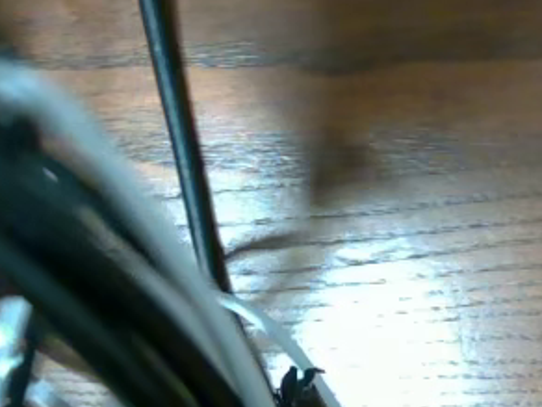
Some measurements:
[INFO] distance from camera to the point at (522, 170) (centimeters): 11.6
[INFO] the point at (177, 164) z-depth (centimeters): 12.6
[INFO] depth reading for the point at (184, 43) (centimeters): 11.6
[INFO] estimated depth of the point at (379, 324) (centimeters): 13.2
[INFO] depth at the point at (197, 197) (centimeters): 12.7
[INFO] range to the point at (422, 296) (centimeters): 12.8
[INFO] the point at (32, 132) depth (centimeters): 12.3
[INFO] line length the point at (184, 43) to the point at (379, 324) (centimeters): 7.2
